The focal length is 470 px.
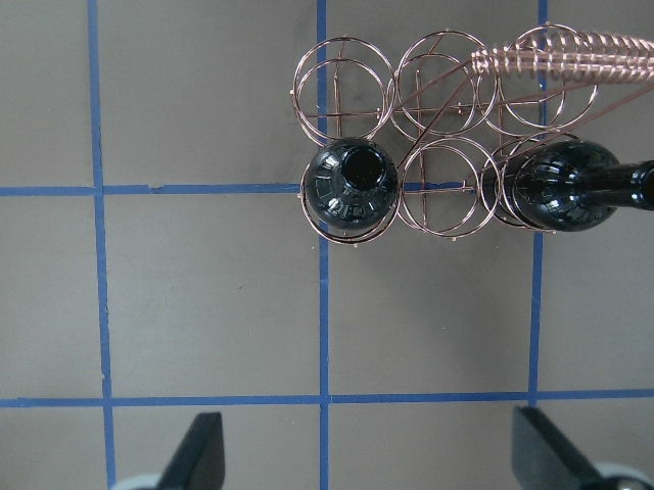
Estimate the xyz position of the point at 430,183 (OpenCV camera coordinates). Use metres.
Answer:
(0.108, -0.065, 0.520)

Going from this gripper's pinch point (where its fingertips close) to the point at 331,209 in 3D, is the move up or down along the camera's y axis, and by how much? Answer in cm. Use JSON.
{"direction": "up", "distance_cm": 8.4}

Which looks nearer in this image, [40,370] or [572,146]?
[572,146]

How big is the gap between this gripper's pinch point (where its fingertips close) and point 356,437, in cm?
41.8

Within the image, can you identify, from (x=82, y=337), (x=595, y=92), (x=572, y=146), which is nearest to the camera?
(x=572, y=146)

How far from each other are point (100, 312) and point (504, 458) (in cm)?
49.1

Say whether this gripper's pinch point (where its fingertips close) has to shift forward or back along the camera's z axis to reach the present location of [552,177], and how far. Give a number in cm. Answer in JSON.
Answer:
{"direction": "forward", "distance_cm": 19.9}

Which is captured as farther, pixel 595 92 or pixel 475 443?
pixel 475 443

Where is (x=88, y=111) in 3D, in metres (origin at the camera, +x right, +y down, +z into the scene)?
(-0.263, -0.140, 0.506)

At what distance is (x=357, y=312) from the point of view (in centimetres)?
53.1

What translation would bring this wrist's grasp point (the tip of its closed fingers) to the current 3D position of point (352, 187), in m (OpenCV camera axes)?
(0.000, -0.091, 0.103)

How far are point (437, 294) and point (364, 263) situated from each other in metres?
0.090

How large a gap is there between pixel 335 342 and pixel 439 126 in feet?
0.876

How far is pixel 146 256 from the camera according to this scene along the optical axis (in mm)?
521

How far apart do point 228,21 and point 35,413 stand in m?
0.488

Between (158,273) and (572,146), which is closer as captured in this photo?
(572,146)

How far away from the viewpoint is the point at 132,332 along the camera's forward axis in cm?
52.8

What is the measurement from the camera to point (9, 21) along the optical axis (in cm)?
49.7

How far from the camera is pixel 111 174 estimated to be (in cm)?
51.3

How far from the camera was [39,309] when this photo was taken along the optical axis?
1.721 feet

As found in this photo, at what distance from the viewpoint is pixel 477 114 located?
20.18 inches

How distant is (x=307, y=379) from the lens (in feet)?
1.761

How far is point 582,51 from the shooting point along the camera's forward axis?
0.633ft

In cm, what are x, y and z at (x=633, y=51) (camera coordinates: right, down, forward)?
(12.4, -7.9, 19.3)

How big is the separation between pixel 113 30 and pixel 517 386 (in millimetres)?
594

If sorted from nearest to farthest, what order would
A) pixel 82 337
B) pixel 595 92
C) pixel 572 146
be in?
pixel 572 146, pixel 595 92, pixel 82 337

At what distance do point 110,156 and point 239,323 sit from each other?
0.229 metres
